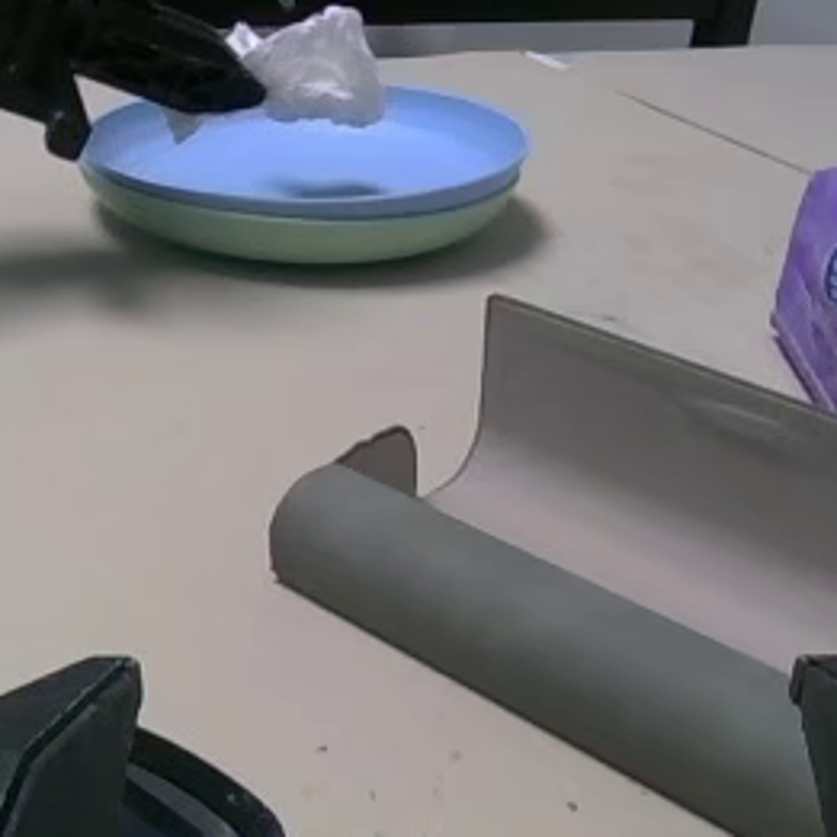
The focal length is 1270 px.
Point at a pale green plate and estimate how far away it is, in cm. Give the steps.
Position in the image: (283, 242)
Edge pixels: (115, 214), (477, 230)
Span in pixels = √((477 − 115)² + (230 − 214)²) = 362 px
Actual span ≈ 14.2 cm
Depth = focal length × actual span ÷ span in pixels = 1270 × 14.2 ÷ 362 = 49.8 cm
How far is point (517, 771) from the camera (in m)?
0.258
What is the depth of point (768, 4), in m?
2.012
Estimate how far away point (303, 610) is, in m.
0.298
